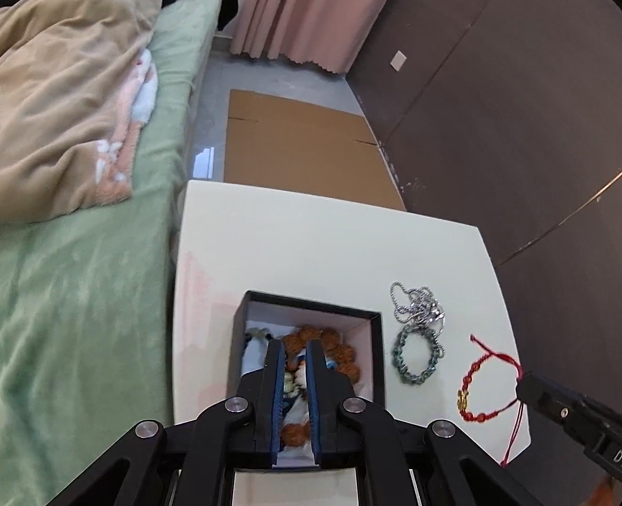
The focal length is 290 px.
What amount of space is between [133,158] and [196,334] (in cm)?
21.4

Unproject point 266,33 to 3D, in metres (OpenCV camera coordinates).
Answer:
(-0.206, -1.132, 1.169)

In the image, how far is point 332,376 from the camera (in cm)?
9.4

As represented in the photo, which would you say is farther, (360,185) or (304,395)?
(360,185)

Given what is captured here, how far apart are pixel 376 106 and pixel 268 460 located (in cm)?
151.3

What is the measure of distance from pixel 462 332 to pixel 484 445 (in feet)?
0.493

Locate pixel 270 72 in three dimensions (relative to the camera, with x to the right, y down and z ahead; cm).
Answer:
(-20.2, -97.9, 134.2)

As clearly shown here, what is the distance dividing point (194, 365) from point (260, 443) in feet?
0.525

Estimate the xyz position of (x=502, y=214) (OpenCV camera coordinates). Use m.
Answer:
(0.558, -0.121, 0.713)

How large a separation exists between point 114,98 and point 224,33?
132.7 cm

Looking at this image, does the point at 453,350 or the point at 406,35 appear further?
the point at 406,35

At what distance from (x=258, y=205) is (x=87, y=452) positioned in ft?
0.932

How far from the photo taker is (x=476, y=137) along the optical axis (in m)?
0.789

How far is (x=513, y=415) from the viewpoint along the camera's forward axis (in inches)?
11.16

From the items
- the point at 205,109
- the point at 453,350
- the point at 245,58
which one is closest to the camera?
the point at 453,350

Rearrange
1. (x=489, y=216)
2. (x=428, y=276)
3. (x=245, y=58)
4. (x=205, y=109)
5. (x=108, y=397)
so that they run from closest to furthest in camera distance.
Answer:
1. (x=108, y=397)
2. (x=428, y=276)
3. (x=489, y=216)
4. (x=205, y=109)
5. (x=245, y=58)

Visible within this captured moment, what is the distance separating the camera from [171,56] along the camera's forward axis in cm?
41.5

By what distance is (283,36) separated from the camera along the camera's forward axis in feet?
4.054

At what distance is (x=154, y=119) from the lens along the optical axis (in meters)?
0.320

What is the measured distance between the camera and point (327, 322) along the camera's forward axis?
0.746ft

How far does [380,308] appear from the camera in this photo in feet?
0.960

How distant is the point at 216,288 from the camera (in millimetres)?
238

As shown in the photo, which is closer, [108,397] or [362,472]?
[362,472]
